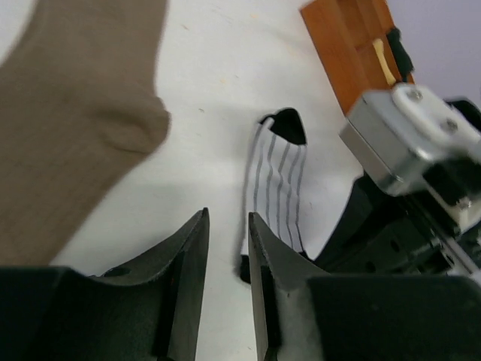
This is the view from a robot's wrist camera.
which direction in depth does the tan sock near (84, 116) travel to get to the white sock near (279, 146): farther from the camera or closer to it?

farther

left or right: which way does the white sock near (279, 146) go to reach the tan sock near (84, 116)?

left

